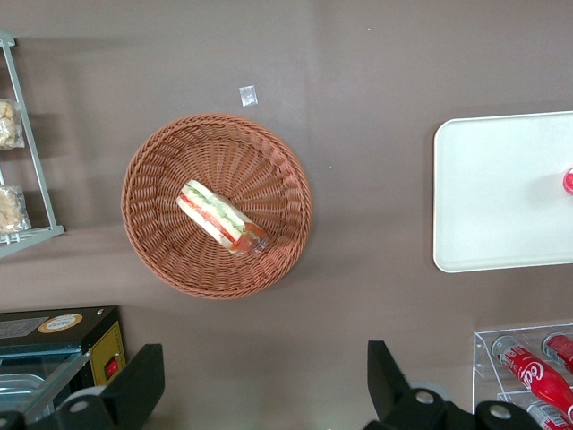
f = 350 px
1. How far apart are the fingertips and the basket located at (x=234, y=156)? Answer in centimeters. Format: JSON
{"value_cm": 43.9}
